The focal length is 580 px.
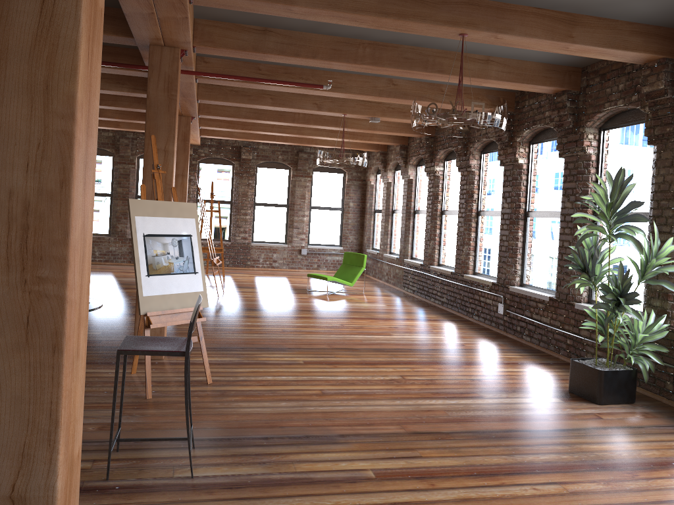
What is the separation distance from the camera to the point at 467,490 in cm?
333

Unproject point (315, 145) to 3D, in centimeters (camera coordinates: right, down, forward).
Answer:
(-50, -186, 1355)

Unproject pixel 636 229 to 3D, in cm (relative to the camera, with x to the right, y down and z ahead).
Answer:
(260, 4, 506)

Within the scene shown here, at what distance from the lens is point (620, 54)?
5.26 metres

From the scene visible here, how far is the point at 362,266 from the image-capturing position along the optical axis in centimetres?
1155

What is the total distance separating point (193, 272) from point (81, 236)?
3.61 metres

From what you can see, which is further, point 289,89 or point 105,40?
point 289,89

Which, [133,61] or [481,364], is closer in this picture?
[481,364]

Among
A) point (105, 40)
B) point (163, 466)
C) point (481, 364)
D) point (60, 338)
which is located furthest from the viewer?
point (481, 364)

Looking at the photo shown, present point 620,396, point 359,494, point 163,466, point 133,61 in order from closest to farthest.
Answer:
point 359,494 → point 163,466 → point 620,396 → point 133,61

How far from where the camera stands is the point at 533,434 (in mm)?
4282

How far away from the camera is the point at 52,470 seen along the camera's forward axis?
4.82 ft

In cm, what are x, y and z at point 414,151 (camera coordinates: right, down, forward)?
(160, -153, 1203)

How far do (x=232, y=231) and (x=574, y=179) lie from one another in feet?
32.6

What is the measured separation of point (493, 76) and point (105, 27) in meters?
4.05

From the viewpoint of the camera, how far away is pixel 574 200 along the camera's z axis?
6765 millimetres

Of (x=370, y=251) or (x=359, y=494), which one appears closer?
(x=359, y=494)

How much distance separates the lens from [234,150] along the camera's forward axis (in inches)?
587

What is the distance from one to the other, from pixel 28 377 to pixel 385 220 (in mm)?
12603

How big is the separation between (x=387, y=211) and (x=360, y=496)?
10.9m

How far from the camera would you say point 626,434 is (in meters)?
4.41

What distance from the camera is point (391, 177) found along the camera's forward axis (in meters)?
13.8

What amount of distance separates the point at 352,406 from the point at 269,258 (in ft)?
35.2
